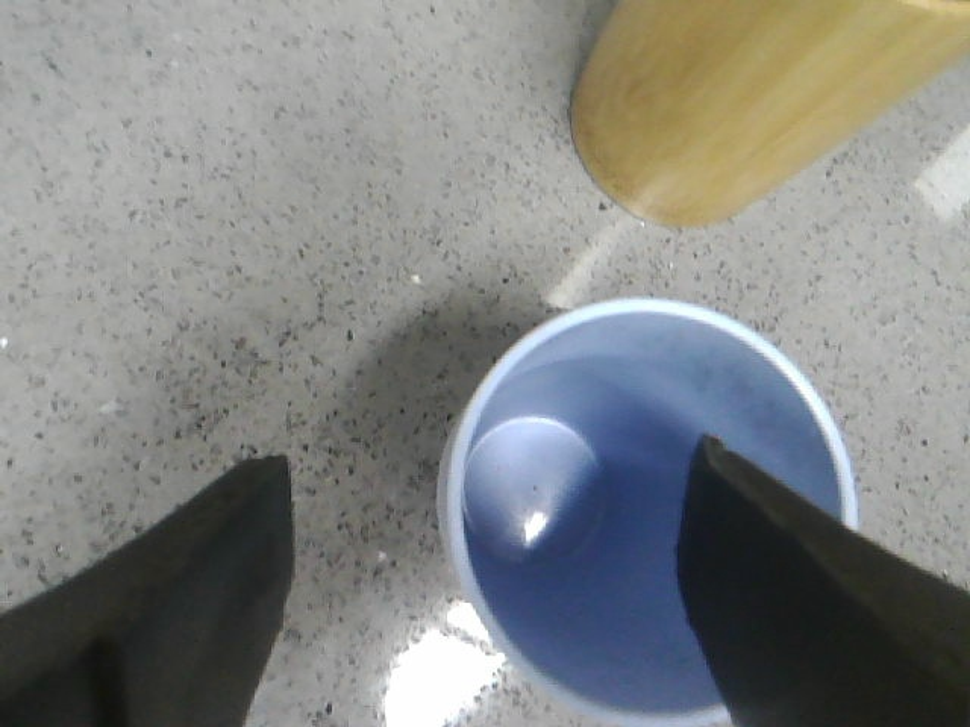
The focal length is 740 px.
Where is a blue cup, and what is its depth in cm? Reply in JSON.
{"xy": [573, 439], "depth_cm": 24.2}
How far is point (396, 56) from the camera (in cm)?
26.2
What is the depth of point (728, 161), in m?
0.208
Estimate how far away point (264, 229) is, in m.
0.242
